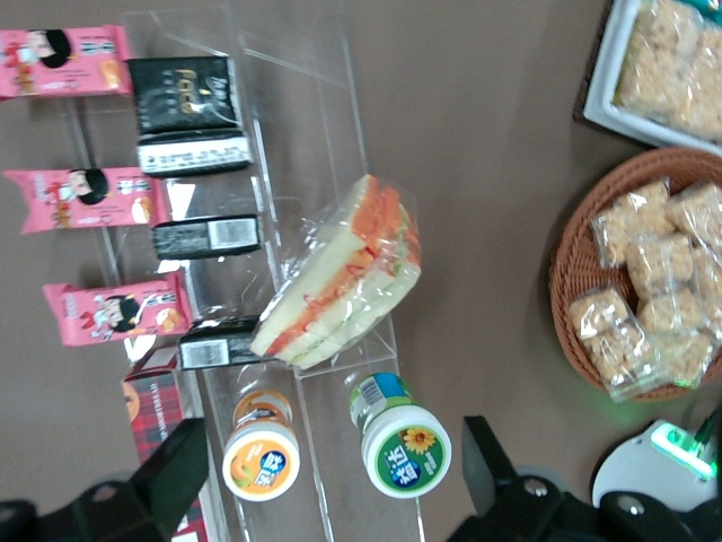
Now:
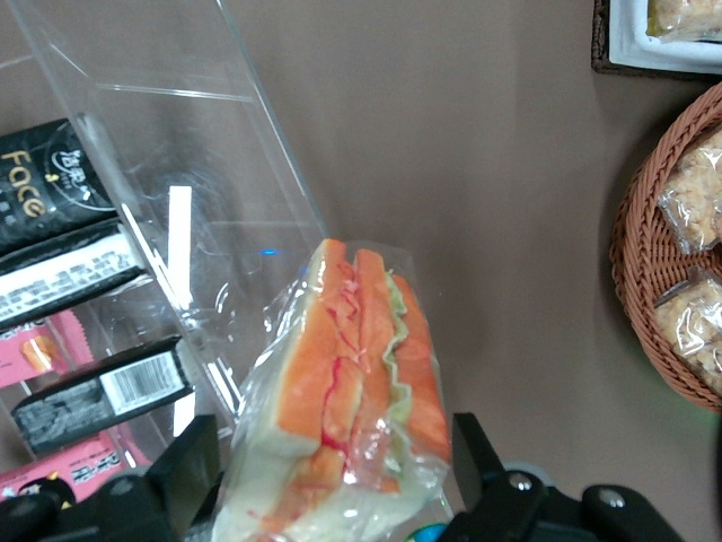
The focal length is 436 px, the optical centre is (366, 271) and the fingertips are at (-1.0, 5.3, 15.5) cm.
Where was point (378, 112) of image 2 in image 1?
[412, 108]
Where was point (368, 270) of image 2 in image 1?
[390, 197]
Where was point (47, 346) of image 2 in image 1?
[150, 206]
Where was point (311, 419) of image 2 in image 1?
[367, 235]
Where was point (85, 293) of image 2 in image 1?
[214, 168]
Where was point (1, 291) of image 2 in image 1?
[165, 153]
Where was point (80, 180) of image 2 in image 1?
[221, 98]
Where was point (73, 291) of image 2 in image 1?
[208, 165]
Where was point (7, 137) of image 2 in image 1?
[182, 58]
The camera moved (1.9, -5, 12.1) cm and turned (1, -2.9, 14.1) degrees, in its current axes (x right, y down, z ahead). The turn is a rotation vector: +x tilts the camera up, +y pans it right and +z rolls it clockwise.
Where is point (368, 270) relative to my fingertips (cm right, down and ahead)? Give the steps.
In image 1: (390, 197)
Lens distortion: small
Without the rotation = (390, 197) rotated by (-1, 2.9, -14.1) degrees = (394, 198)
Disparity in y = 198 − 270 = -72 px
Pixels from centre = 198 − 271 = -73 px
Depth = (focal length × move down − pixels from centre × move ahead) ÷ disparity = (436 × (-5) − (-73) × 12.1) ÷ (-72) = (-2180 − (-883.3)) ÷ (-72) = -1296.7 ÷ (-72) = 18.0 cm
Right of the camera = (x − centre x) × depth ÷ focal length = (368 − 366) × 18.0 ÷ 436 = 0.1 cm
Down from the camera = (y − centre y) × depth ÷ focal length = (270 − 271) × 18.0 ÷ 436 = 0.0 cm
From the fingertips = (right, down, depth) − fingertips = (0.1, 0.0, 18.0) − (-1.0, 5.3, 15.5) = (1.1, -5.3, 2.5) cm
If I closed now, would that point be between the fingertips? no
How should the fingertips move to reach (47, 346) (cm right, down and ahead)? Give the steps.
In image 1: (150, 206)
Lens distortion: small
Without the rotation = (150, 206) rotated by (-1, 2.9, -14.1) degrees = (169, 266)
Disparity in x = 169 − 47 = 122 px
Pixels from centre = 169 − 366 = -197 px
Depth = (focal length × move right − pixels from centre × move ahead) ÷ disparity = (436 × 1.9 − (-197) × 12.1) ÷ 122 = (828.4 − (-2383.7)) ÷ 122 = 3212.1 ÷ 122 = 26.3 cm
Right of the camera ≈ -19.4 cm
Down from the camera ≈ 4.5 cm
From the fingertips = (right, down, depth) − fingertips = (-19.4, 4.5, 26.3) − (-1.0, 5.3, 15.5) = (-18.4, -0.8, 10.8) cm
If I closed now, would that point be between the fingertips? no
